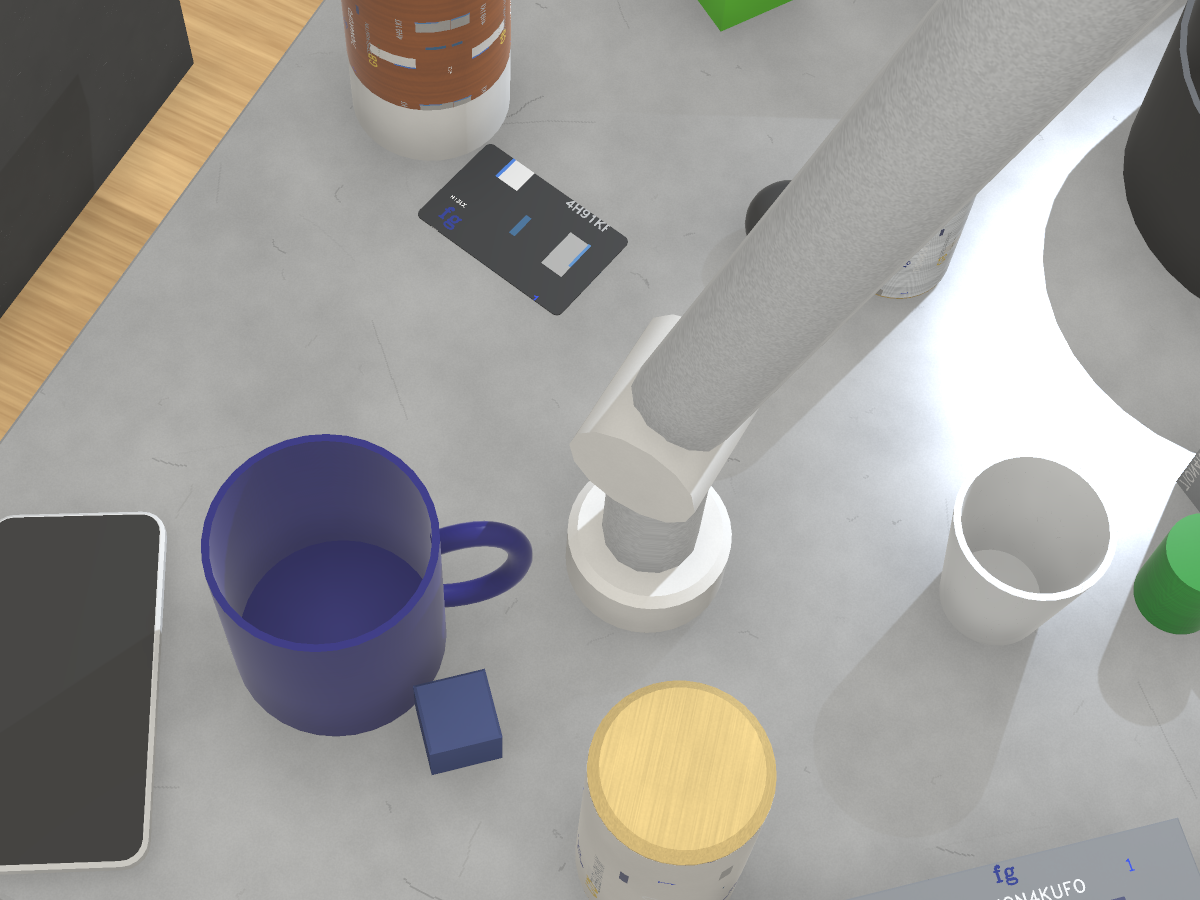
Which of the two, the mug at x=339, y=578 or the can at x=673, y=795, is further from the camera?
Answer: the mug
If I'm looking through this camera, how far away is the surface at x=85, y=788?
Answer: 77 centimeters
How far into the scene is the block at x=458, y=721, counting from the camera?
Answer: 77 centimeters
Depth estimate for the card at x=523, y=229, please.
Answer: 90 centimeters
